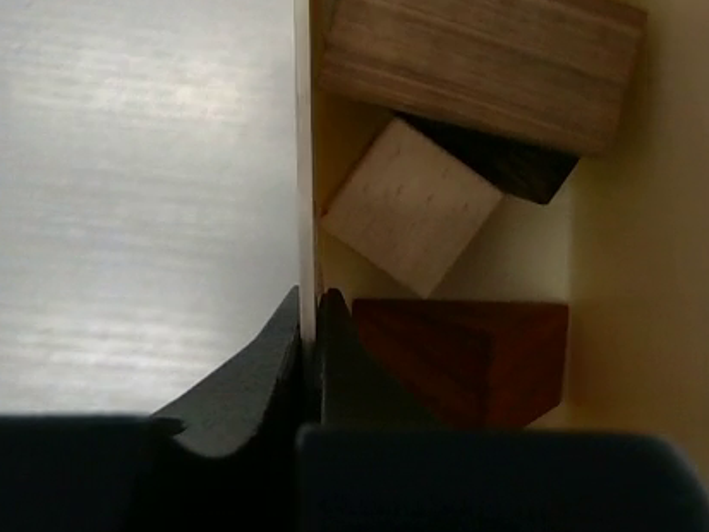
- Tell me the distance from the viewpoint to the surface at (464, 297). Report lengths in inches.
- 7.4 inches
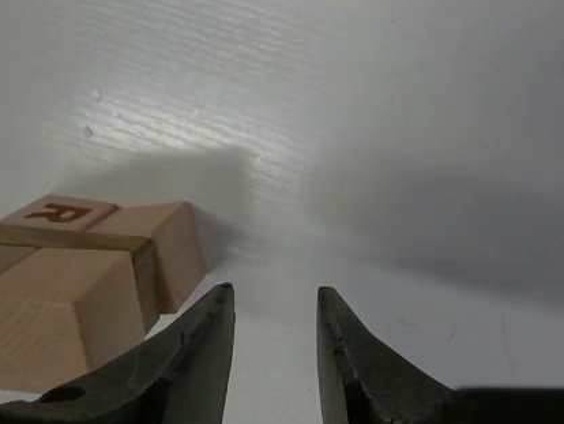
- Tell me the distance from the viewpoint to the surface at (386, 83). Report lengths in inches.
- 6.5 inches
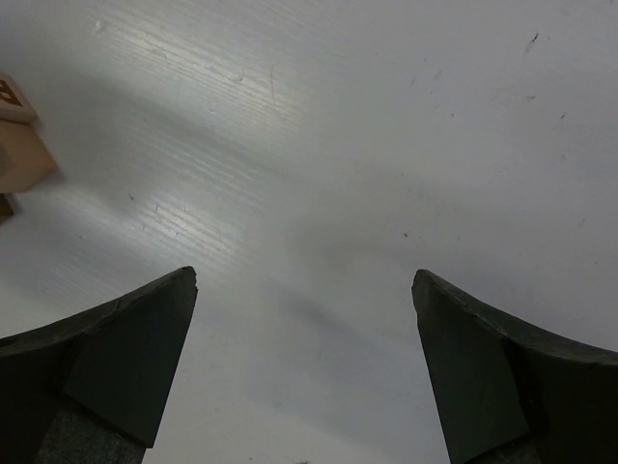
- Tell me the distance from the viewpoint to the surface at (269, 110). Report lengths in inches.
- 8.4 inches
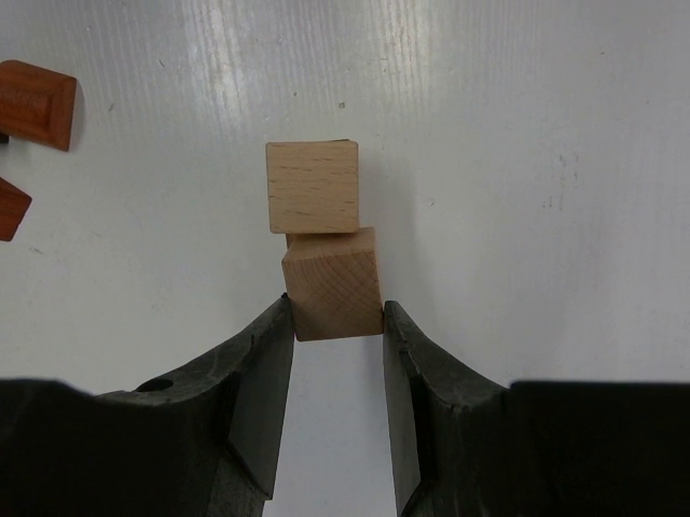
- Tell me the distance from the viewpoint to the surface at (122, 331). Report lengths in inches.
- 9.2 inches
